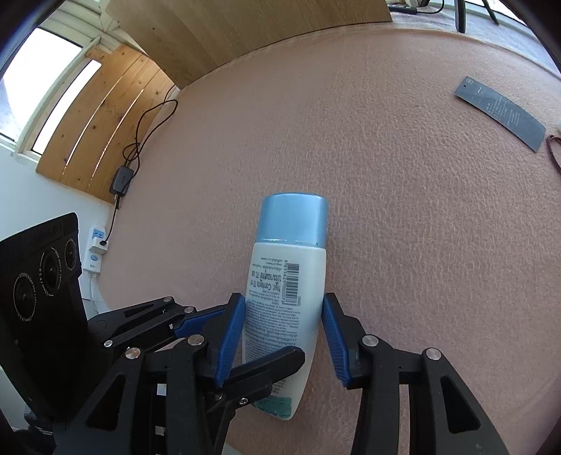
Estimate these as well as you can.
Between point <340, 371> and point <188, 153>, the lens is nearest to point <340, 371>.
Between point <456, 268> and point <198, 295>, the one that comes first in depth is point <456, 268>.
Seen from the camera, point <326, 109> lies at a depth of 184 mm.
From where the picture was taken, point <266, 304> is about 109 mm away.
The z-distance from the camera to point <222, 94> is 312 mm.
